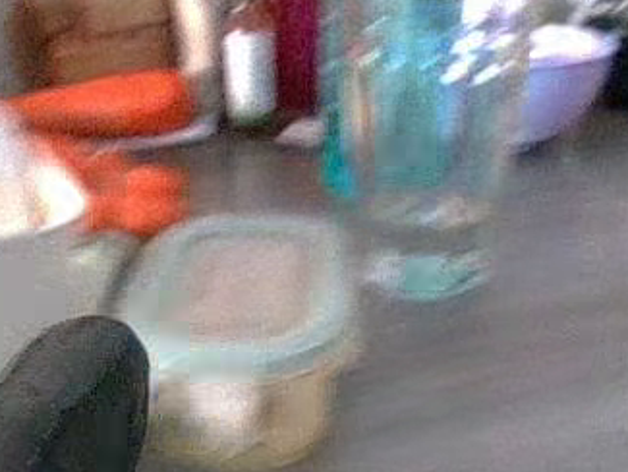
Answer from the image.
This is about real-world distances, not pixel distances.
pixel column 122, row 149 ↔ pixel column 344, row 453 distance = 12.8in
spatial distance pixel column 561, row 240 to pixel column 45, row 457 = 13.2in
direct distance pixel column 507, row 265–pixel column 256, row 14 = 10.0in
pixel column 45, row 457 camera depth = 2.6in
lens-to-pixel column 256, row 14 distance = 20.1in
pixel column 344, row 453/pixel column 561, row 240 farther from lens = Pixel column 561, row 240
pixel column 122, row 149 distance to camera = 19.9in
